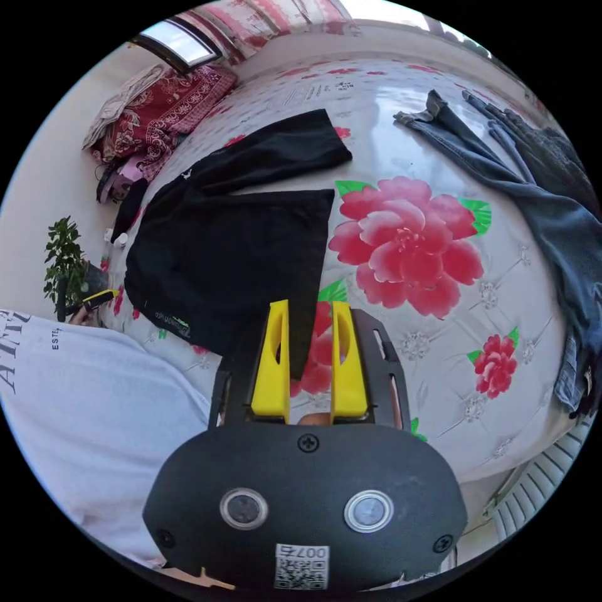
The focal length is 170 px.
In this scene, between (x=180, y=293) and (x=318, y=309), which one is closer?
(x=318, y=309)

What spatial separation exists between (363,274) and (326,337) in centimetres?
7.5

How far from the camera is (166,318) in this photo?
0.810 feet

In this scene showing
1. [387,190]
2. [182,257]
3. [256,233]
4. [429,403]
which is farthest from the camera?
[182,257]

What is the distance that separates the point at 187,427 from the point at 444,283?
411 mm

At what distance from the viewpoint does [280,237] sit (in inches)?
8.23

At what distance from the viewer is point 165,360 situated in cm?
25.8

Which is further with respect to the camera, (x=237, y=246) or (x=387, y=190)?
(x=237, y=246)

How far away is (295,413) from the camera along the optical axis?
17.4cm

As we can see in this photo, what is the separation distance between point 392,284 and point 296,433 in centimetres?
15.9

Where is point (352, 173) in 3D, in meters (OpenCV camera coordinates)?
(0.068, -0.183, 0.192)

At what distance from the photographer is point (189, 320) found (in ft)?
0.770

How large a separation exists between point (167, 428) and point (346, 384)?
1.254ft

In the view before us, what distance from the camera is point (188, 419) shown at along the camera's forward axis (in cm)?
21.6

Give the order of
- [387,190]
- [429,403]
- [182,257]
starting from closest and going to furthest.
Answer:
[429,403]
[387,190]
[182,257]

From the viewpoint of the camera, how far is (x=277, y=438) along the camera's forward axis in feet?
0.147

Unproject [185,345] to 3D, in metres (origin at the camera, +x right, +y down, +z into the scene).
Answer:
(-0.189, 0.061, 0.244)

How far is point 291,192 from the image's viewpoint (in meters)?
0.212

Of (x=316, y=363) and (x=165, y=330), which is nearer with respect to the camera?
(x=316, y=363)

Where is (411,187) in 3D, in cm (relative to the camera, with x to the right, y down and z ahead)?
(13.7, -15.0, 16.3)

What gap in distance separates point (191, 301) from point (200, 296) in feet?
0.065

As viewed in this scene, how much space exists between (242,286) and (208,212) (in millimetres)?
167

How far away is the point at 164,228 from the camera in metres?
0.301
